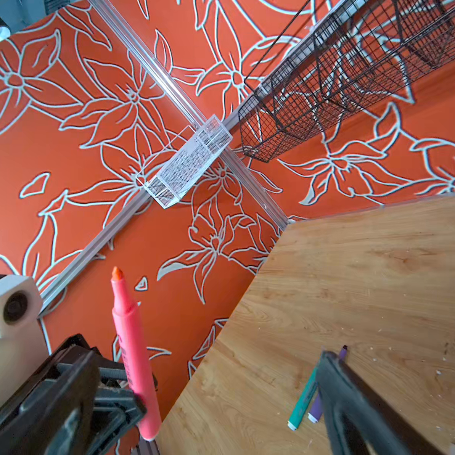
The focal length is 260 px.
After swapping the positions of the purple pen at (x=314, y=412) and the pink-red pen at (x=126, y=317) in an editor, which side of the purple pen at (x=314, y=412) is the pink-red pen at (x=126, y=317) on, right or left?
right

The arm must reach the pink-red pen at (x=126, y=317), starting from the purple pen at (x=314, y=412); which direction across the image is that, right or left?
left

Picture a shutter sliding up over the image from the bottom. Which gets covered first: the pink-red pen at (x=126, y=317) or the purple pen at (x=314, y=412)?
the purple pen

